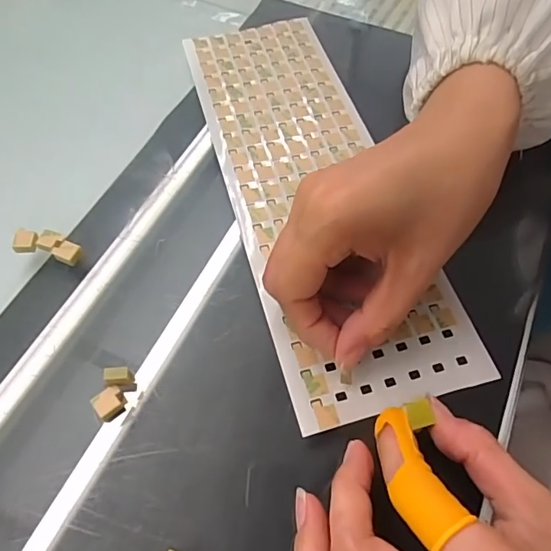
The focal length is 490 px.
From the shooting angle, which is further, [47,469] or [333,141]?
[47,469]

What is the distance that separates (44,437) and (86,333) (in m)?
0.22

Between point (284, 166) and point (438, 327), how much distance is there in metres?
0.13

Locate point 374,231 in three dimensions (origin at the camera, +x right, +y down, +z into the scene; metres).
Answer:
(0.038, -0.017, 0.186)

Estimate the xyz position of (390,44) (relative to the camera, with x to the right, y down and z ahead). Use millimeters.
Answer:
(87, -174, 366)

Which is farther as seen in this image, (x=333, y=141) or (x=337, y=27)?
(x=337, y=27)

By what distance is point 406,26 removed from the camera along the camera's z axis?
1.201 ft

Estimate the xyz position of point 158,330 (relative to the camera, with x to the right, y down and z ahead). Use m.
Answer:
(-0.268, 0.126, 1.107)

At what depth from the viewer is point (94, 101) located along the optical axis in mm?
1169

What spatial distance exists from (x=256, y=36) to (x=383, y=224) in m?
0.23

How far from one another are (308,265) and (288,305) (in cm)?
2.2

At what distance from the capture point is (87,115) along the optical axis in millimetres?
1190

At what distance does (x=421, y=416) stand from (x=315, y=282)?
70 mm

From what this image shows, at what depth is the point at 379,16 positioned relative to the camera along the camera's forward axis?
376 mm

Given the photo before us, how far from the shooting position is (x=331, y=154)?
295 millimetres

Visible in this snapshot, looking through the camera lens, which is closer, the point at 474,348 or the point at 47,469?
the point at 474,348

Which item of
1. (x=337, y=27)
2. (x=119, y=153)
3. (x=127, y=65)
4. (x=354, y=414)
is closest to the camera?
(x=354, y=414)

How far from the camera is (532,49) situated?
8.54 inches

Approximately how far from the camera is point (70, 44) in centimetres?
100.9

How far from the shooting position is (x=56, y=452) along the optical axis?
96.8 cm

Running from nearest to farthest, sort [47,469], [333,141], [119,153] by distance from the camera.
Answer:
1. [333,141]
2. [47,469]
3. [119,153]

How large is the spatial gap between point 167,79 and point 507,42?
1062mm

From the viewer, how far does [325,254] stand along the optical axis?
0.19 meters
